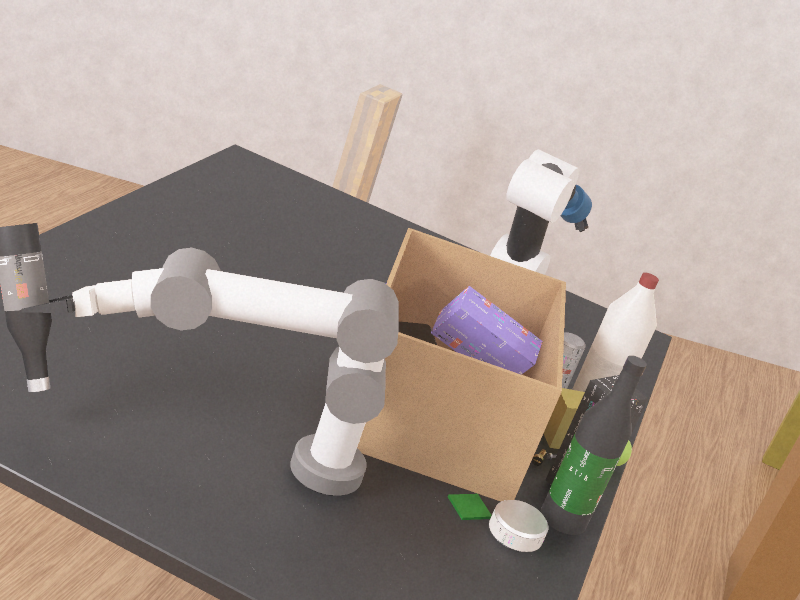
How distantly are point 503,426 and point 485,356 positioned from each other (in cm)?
24.7

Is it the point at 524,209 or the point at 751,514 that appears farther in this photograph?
the point at 751,514

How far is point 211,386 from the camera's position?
5.905 ft

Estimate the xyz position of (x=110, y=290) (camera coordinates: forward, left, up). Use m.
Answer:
(1.554, 0.400, 0.013)

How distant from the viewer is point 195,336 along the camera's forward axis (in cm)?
191.5

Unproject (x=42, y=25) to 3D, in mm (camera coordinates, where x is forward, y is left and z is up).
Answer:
(4206, 1336, 1026)

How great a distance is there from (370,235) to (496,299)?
1.717ft

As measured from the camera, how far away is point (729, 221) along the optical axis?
4522mm

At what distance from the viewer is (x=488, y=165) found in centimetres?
443.0

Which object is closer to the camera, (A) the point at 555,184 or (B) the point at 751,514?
(A) the point at 555,184

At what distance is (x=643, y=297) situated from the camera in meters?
1.914

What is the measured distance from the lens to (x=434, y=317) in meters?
2.084

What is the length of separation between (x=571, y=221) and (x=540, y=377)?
2.578ft

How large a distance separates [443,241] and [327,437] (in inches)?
20.73

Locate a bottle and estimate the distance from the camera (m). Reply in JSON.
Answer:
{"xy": [593, 455], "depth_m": 1.675}

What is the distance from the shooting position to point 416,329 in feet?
6.619

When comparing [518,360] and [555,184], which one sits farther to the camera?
[555,184]

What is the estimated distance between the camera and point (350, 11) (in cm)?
416.2

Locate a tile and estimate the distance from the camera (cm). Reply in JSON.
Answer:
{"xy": [469, 506], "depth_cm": 171.9}
